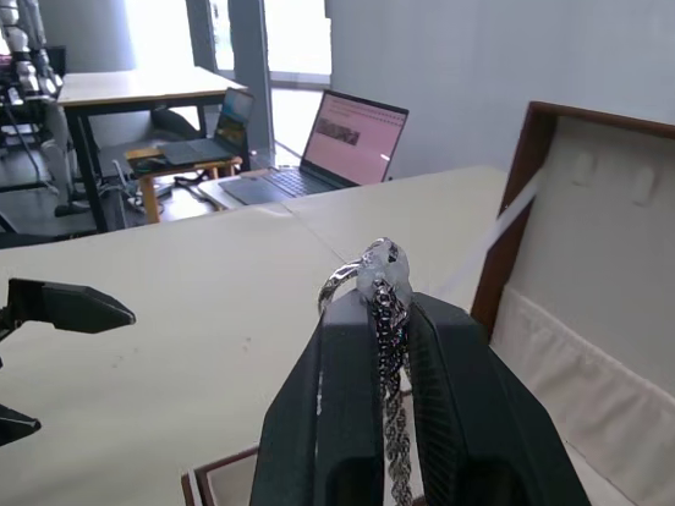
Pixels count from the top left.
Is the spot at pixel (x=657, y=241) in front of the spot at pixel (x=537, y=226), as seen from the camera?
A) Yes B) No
A
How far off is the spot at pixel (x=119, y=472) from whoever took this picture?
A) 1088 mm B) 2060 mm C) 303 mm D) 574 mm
C
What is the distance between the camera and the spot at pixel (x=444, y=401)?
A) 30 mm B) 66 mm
B
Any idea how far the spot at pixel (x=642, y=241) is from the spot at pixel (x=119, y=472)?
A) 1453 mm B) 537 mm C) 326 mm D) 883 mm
C
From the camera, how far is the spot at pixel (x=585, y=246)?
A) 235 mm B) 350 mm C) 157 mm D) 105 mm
A
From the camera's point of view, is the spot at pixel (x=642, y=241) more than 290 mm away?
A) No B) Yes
A
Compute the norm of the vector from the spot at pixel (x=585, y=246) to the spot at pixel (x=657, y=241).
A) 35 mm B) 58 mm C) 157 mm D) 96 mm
A
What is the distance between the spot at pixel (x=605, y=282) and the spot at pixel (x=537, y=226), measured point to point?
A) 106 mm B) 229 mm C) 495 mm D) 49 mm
D
